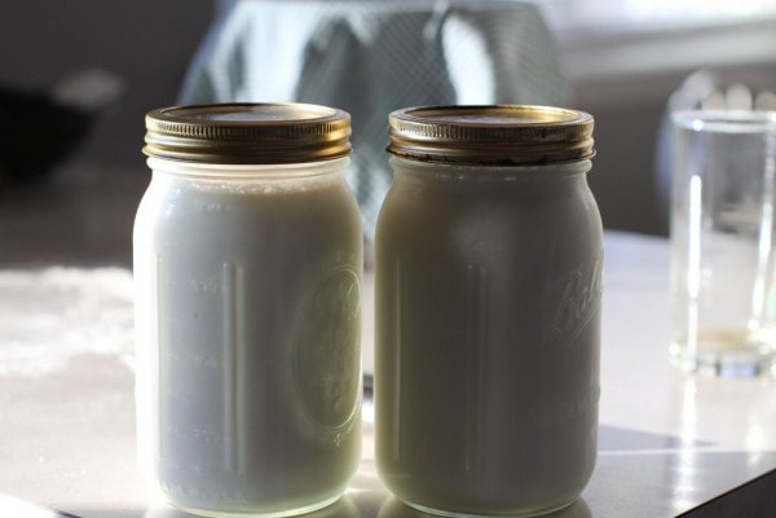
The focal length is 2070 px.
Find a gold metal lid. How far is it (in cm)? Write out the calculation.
Pixel: (247, 132)
Opposite edges: (146, 132), (348, 132)
Apparent size = 348 - 146 = 202 px
Actual size ~ 8.9 cm
Depth = focal length * actual size / apparent size = 2070 * 8.9 / 202 = 91.2 cm
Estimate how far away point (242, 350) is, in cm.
92.6
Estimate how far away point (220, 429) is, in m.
0.94
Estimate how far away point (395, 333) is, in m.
0.95
